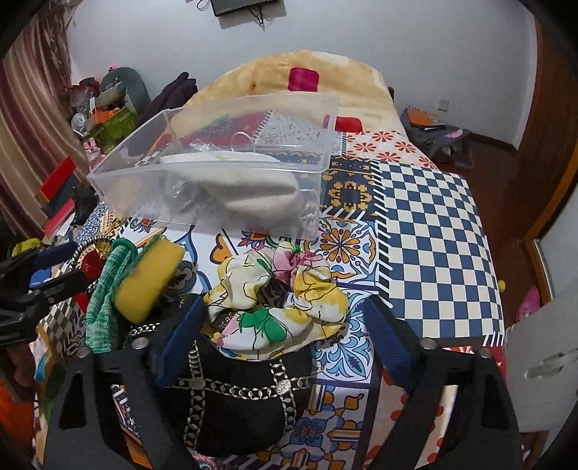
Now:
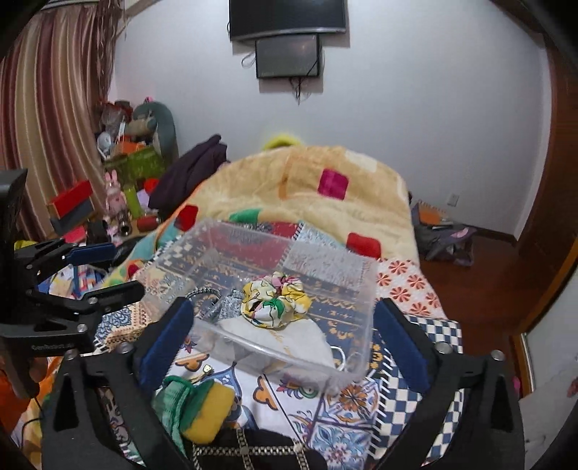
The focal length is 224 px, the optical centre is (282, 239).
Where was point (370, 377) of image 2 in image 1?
[360, 219]
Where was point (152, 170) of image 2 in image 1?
[131, 129]
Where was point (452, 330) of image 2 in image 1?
[457, 179]
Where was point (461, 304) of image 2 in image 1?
hidden
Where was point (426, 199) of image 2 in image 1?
[415, 104]
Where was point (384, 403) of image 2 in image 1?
[386, 252]
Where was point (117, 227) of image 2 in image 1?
hidden
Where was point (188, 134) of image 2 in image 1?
[158, 86]
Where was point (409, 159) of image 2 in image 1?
[389, 66]
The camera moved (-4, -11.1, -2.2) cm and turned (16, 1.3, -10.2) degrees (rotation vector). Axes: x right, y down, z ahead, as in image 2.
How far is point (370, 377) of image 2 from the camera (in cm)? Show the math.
Match in image 1: (360, 219)
Lens distortion: too large to triangulate
Estimated depth ≈ 20.7 cm
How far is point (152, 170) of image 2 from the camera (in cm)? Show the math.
Match in image 1: (131, 129)
Lens distortion: too large to triangulate
Estimated depth ≈ 144.5 cm
